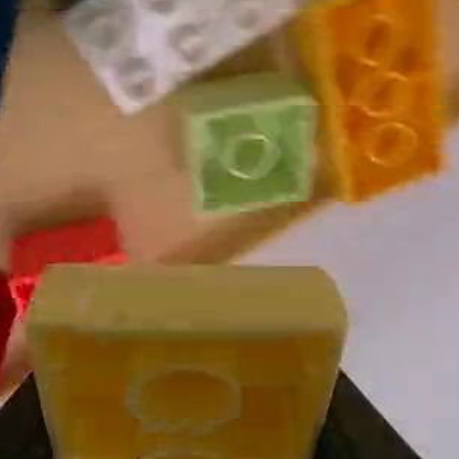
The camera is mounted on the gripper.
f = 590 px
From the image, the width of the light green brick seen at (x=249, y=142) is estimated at 35 mm.
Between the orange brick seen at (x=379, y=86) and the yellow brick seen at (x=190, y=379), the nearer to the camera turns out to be the yellow brick.
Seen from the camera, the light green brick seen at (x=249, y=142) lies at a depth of 159 mm.
